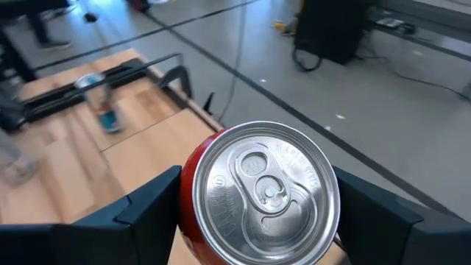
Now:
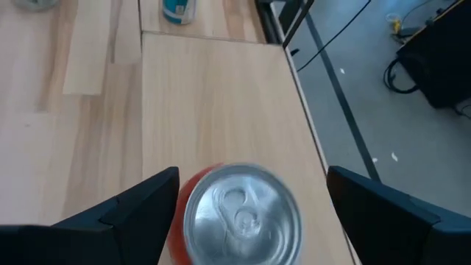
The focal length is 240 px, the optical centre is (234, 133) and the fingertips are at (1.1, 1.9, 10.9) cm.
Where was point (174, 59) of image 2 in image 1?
[129, 155]
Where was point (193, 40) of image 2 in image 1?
[133, 136]
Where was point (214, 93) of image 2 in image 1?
[163, 160]
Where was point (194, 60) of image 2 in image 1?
[141, 149]
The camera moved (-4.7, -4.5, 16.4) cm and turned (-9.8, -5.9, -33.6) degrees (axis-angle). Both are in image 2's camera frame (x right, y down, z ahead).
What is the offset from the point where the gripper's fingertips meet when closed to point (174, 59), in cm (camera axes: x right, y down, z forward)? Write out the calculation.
Match in image 1: (129, 155)
Lens distortion: small
Corrected for the turn = (129, 155) rotated by (9.8, 5.9, 33.6) degrees = (171, 62)
Shift in x = 171 − 174 = -3 px, too small to triangulate
Estimated depth ≈ 29.1 cm
Right of the camera ≈ -7.4 cm
Down from the camera ≈ -9.1 cm
Offset = (right, down, depth) − fingertips = (-7.4, -9.1, 29.1) − (1.1, 1.9, 10.9) = (-8.5, -11.0, 18.2) cm
Would closing now pinch that exact spot? no
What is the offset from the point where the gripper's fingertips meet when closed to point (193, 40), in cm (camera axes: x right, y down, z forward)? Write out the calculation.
Match in image 1: (133, 136)
Lens distortion: small
Corrected for the turn = (133, 136) rotated by (9.8, 5.9, 33.6) degrees = (184, 48)
Shift in x = 184 − 193 = -9 px, too small to triangulate
Estimated depth ≈ 31.4 cm
Right of the camera = (x − centre x) × depth / focal length = (193 − 234) × 31.4 / 240 = -5.4 cm
Down from the camera = (y − centre y) × depth / focal length = (40 − 133) × 31.4 / 240 = -12.2 cm
Offset = (right, down, depth) − fingertips = (-5.4, -12.2, 31.4) − (1.1, 1.9, 10.9) = (-6.5, -14.1, 20.5) cm
Would closing now pinch that exact spot? no
